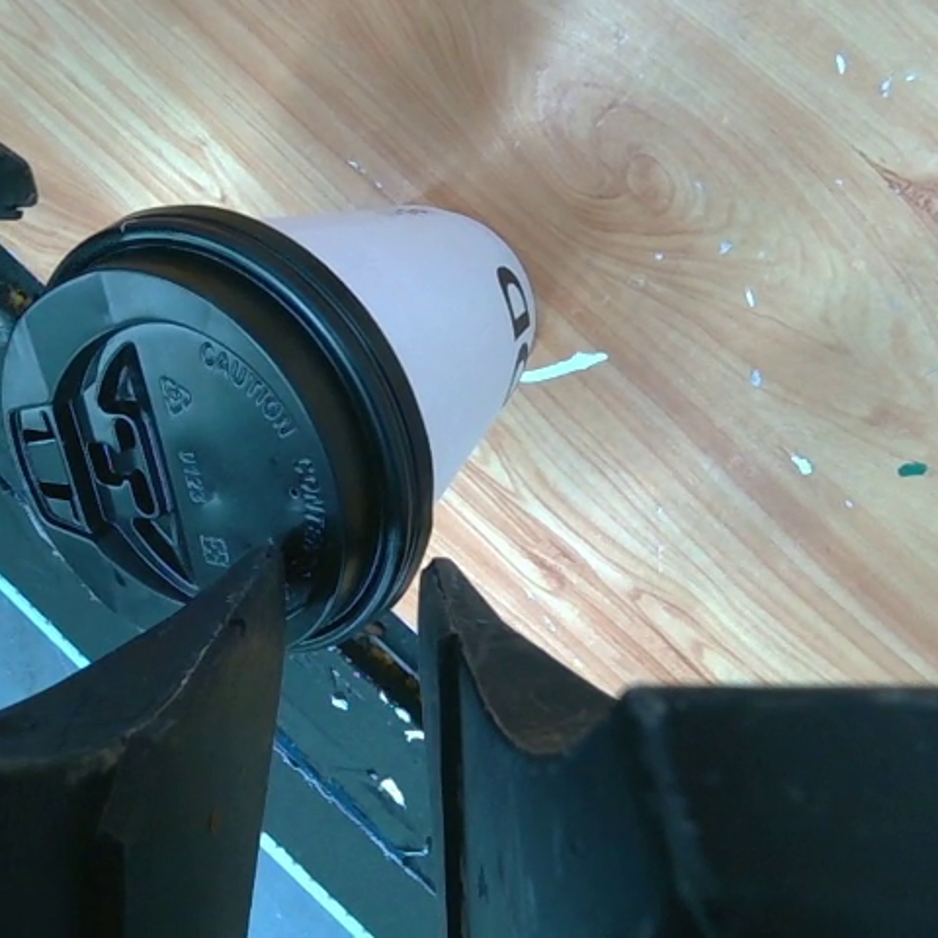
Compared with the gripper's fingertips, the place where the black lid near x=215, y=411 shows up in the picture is higher.
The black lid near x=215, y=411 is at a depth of 14.4 cm.
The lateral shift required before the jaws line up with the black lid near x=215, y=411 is 2.3 cm to the left.
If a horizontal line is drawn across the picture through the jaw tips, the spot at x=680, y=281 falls above it.
